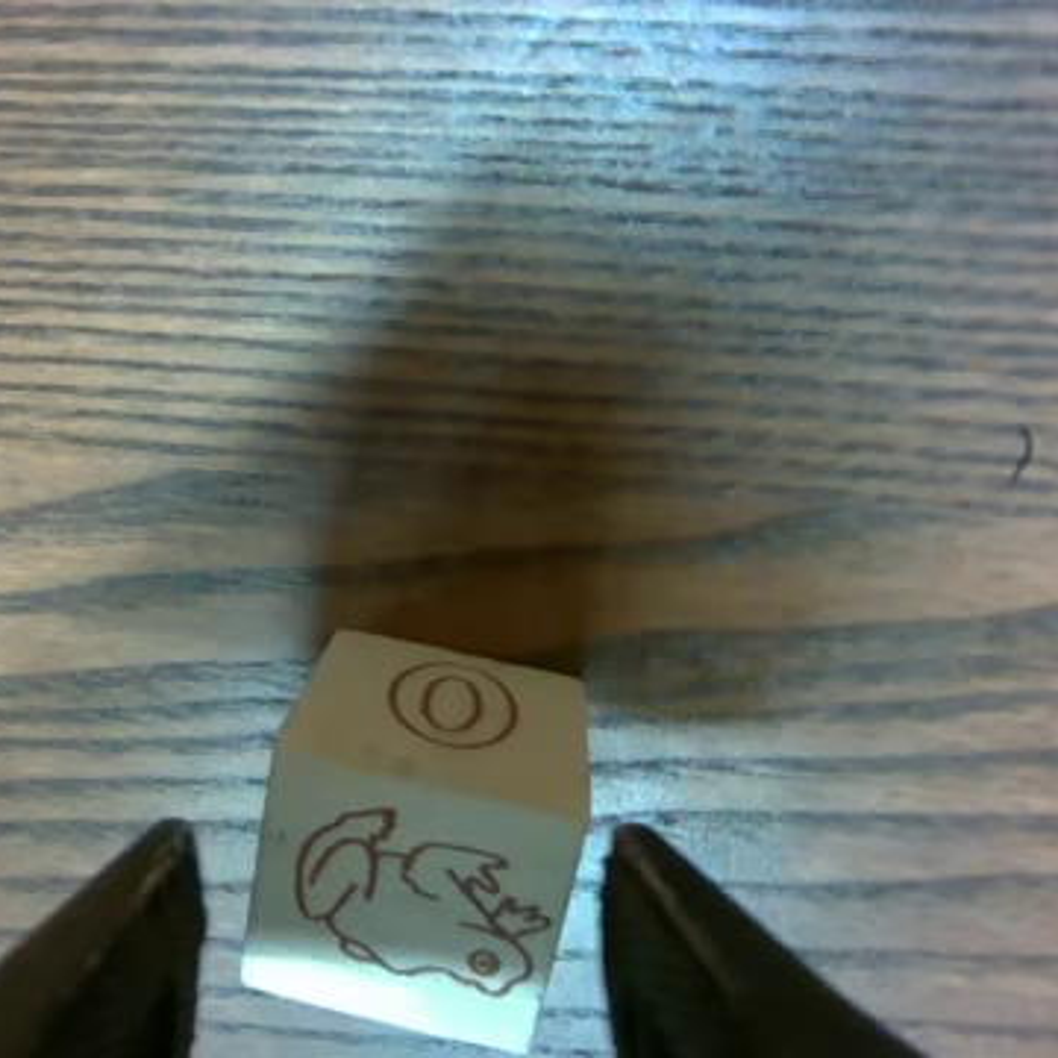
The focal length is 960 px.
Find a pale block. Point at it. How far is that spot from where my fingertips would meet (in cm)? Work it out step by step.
Where the fingertips would meet: pixel (395, 875), depth ~ 9.5 cm
Pale block: pixel (427, 777), depth ~ 9.1 cm
Ahead = object depth - fingertip depth = 9.1 - 9.5 = -0.4 cm
Right of the fingertips ~ 0.3 cm
Down from the fingertips ~ -1.1 cm
Straight-line distance = sqrt(ahead**2 + right**2 + down**2) = sqrt((-0.4)**2 + 0.3**2 + (-1.1)**2) = 1.2 cm
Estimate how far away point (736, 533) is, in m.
0.108
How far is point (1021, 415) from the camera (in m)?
0.100
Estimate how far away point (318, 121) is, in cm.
10.4
